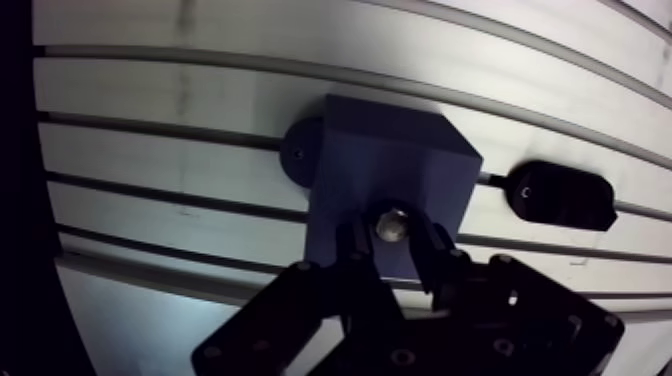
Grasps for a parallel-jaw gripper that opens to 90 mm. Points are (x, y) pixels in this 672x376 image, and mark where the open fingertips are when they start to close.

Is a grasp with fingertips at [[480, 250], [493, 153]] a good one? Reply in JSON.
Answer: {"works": false, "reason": "misses"}

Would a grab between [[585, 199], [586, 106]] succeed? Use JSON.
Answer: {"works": false, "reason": "finger_hits_object"}

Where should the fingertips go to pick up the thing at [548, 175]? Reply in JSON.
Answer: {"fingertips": [[558, 227], [573, 159]]}

